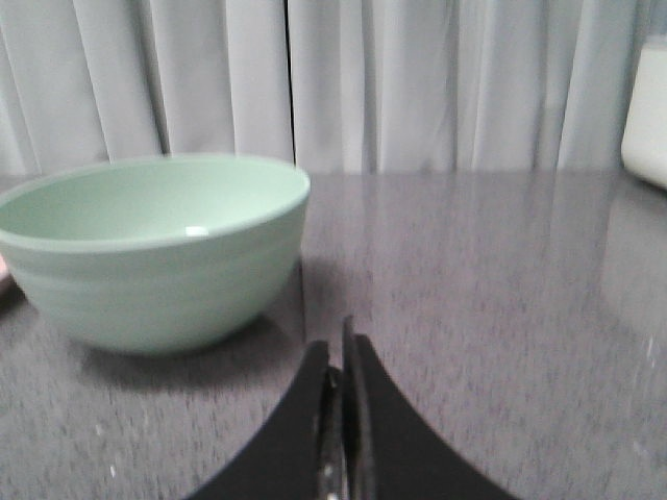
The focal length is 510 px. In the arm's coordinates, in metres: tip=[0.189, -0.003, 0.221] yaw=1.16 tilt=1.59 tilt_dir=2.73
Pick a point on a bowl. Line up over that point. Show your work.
Bowl: at (151, 255)
Where the gripper would land: below the image
Gap right in the image ≈ -0.092 m
Gap up in the image ≈ 0.136 m
Image right, in the arm's axes = (cos(yaw), sin(yaw)) = (cos(1.16), sin(1.16)) = (0.399, 0.917)
Image up, in the arm's axes = (-sin(yaw), cos(yaw)) = (-0.917, 0.399)
Move = gap right · image right + gap up · image up = -0.092 · (0.399, 0.917) + 0.136 · (-0.917, 0.399) = (-0.161, -0.030) m
Target = tip + move = (0.189, -0.003) + (-0.161, -0.030) = (0.028, -0.033) m
Distance to move = √((-0.161)² + (-0.030)²) = 0.164 m
Lined up to begin with (within 0.02 m)? 0.164 ≥ 0.02, so no
